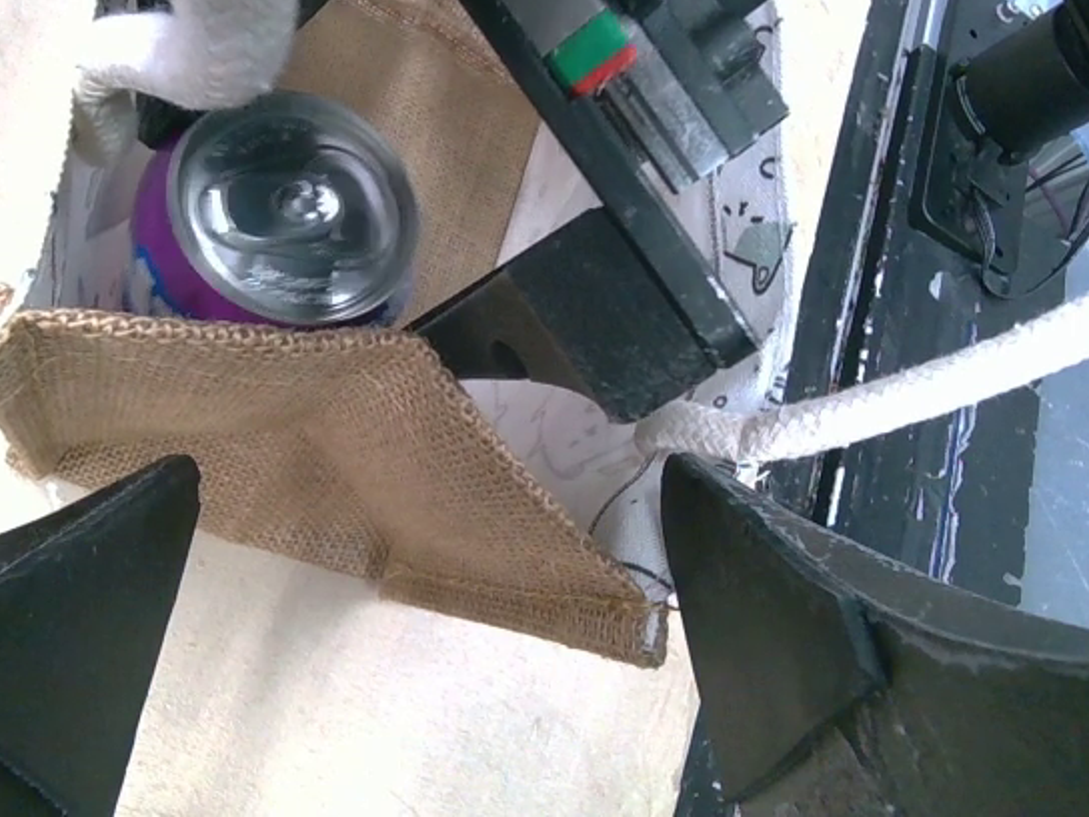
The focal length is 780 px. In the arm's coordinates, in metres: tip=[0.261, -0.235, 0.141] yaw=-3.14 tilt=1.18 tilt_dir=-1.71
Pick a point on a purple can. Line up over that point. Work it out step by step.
Purple can: pixel (275, 217)
Where the gripper would land: (326, 526)
Gap right in the picture ≈ -0.032 m
Gap up in the picture ≈ 0.052 m
Picture right, in the arm's axes = (cos(yaw), sin(yaw)) = (cos(-3.14), sin(-3.14)) = (-1.000, -0.002)
Picture up, in the arm's axes = (-sin(yaw), cos(yaw)) = (0.002, -1.000)
Move = gap right · picture right + gap up · picture up = -0.032 · (-1.000, -0.002) + 0.052 · (0.002, -1.000) = (0.032, -0.052) m
New position = tip + move = (0.261, -0.235) + (0.032, -0.052) = (0.293, -0.287) m
Length of the move = √(0.032² + (-0.052)²) = 0.061 m
Lined up before the move (within 0.02 m)? 0.061 ≥ 0.02, so no
